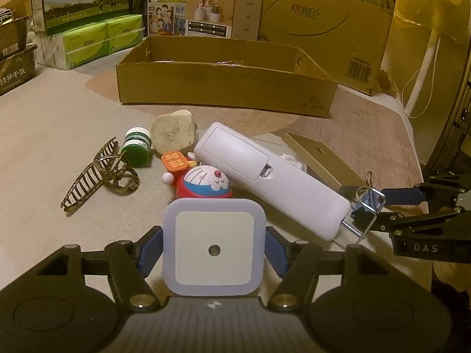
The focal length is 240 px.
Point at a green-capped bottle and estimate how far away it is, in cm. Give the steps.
Position in the image: (137, 146)
Edges: (122, 146), (151, 148)
Size in the image = √((151 − 122)² + (148 − 146)²) = 29 px
Real size ≈ 3.0 cm
Depth = focal length × real size / size in the image = 240 × 3.0 / 29 = 24.8 cm
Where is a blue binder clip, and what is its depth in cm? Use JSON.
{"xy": [367, 203], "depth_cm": 17.1}
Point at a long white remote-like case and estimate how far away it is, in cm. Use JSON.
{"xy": [269, 177], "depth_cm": 19.4}
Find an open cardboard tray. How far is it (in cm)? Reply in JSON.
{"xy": [224, 87], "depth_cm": 33.3}
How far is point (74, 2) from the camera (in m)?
0.43
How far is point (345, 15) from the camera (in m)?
0.40
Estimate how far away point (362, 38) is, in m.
0.42
